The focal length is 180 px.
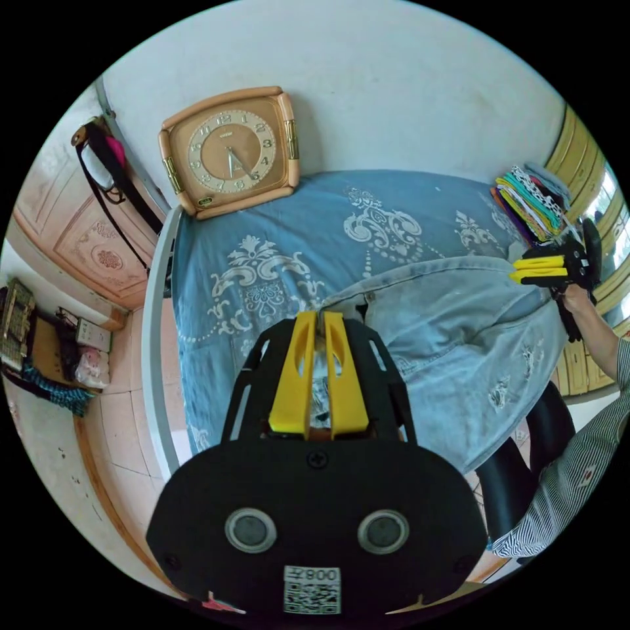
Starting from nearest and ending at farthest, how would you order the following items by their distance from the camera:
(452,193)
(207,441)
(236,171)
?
1. (207,441)
2. (236,171)
3. (452,193)

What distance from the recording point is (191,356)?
1.358 ft

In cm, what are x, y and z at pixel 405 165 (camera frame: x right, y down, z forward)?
(44.3, -77.1, 66.6)

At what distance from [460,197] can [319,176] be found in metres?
0.717

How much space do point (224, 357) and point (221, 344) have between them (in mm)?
35

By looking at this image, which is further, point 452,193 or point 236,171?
point 452,193

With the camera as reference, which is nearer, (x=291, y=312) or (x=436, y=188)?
(x=291, y=312)

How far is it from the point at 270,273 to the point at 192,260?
0.941 ft

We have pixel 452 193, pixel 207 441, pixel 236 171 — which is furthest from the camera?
pixel 452 193

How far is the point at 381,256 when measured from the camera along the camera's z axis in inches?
20.41

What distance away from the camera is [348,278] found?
1.616 ft

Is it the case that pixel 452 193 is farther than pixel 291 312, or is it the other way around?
pixel 452 193

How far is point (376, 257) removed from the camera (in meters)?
0.516

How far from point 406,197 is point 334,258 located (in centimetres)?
46.3

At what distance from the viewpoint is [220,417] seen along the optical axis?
36.9 cm

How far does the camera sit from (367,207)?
22.96 inches

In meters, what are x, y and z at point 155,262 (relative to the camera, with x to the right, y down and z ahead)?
(-0.457, -0.162, 0.389)

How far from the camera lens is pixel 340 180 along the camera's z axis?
637 mm

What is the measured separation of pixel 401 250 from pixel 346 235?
18.0 centimetres

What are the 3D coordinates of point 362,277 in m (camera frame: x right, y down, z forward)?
(0.125, -0.119, 0.495)

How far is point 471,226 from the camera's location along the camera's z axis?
0.580m

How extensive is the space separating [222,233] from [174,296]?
263 mm

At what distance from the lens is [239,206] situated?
57.8 centimetres
